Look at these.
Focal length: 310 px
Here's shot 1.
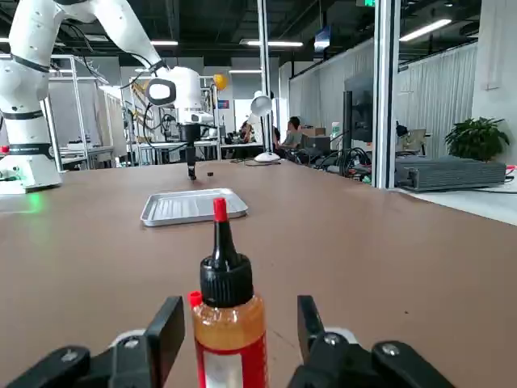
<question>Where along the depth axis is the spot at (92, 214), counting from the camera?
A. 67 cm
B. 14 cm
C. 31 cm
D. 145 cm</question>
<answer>A.</answer>
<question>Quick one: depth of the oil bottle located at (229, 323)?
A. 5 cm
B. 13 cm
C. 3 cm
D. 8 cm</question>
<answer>B.</answer>
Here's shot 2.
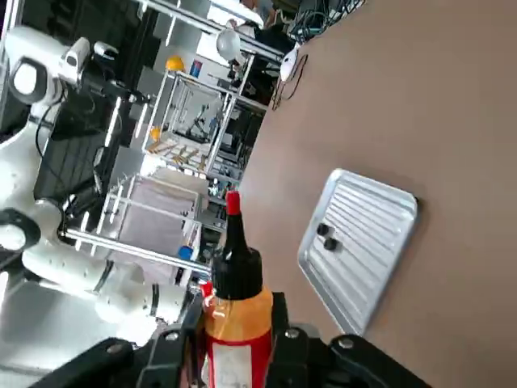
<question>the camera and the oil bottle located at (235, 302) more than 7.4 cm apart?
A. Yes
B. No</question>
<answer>A.</answer>
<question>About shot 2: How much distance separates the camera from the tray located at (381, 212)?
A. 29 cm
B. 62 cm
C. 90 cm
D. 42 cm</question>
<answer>D.</answer>
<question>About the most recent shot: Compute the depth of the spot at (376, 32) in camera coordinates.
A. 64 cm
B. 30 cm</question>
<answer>A.</answer>
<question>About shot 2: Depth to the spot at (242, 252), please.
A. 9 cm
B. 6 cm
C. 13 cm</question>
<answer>C.</answer>
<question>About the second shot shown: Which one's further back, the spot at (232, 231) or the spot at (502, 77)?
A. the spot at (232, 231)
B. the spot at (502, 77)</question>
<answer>B.</answer>
